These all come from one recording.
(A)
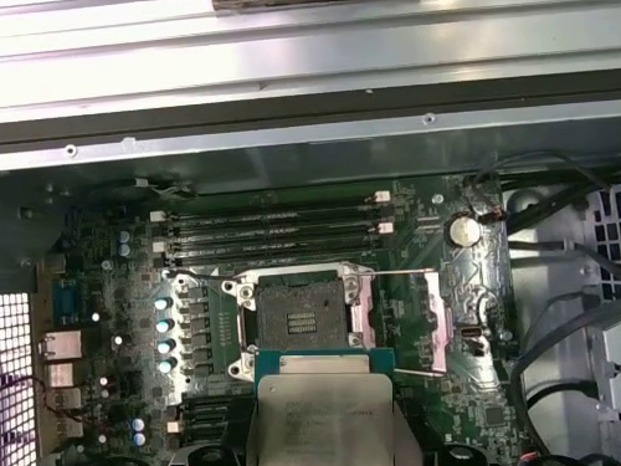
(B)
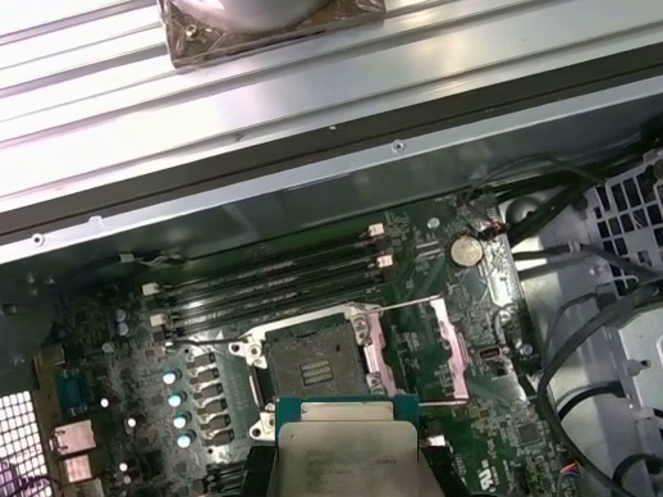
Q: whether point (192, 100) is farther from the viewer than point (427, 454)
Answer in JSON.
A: {"result": true}
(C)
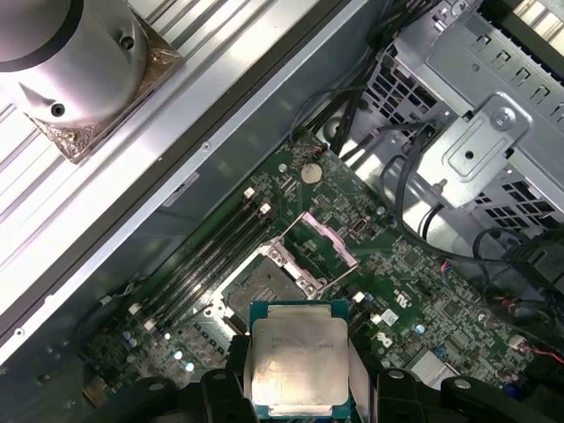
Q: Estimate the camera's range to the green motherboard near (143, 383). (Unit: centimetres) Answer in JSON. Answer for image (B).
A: {"result_cm": 32.2}
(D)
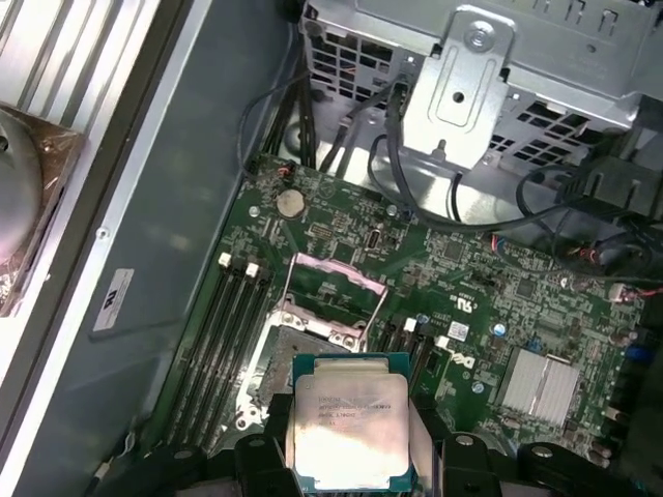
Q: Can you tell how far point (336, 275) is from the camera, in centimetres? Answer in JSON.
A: {"result_cm": 29.8}
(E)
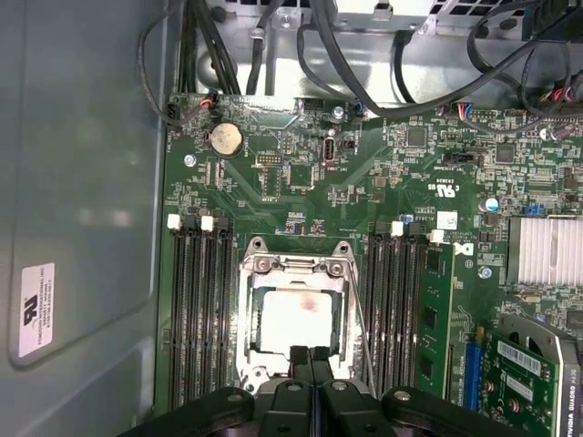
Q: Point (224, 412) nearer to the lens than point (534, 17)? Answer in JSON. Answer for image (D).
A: {"result": false}
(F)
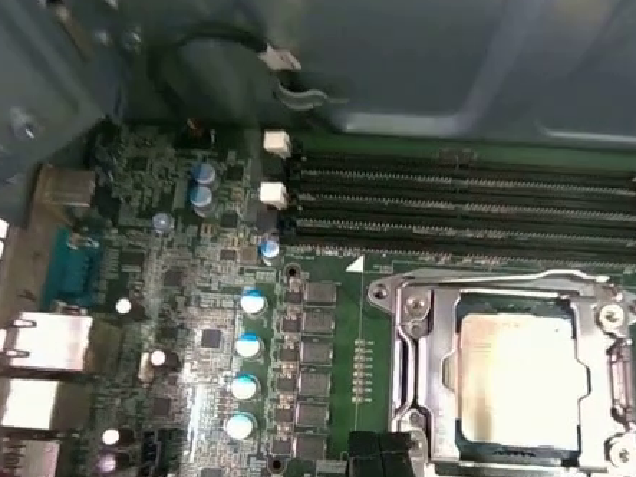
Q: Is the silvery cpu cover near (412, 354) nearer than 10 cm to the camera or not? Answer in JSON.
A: {"result": false}
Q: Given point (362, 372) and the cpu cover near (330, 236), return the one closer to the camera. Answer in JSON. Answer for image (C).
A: {"result": "point (362, 372)"}
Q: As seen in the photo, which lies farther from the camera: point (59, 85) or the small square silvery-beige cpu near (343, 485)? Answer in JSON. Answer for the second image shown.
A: {"result": "point (59, 85)"}
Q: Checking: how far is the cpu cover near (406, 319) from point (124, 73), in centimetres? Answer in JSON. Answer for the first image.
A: {"result_cm": 26.7}
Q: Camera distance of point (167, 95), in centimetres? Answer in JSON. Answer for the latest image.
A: {"result_cm": 20.3}
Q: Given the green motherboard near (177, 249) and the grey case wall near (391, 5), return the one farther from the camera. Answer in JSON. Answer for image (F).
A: {"result": "green motherboard"}
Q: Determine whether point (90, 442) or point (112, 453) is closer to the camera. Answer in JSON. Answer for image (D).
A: {"result": "point (90, 442)"}
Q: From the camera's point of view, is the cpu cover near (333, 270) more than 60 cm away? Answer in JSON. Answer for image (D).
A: {"result": false}
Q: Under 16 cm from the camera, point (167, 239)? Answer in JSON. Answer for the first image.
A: {"result": false}
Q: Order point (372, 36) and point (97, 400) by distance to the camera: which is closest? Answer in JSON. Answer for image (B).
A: {"result": "point (97, 400)"}
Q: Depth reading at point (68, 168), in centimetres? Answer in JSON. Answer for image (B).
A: {"result_cm": 35.3}
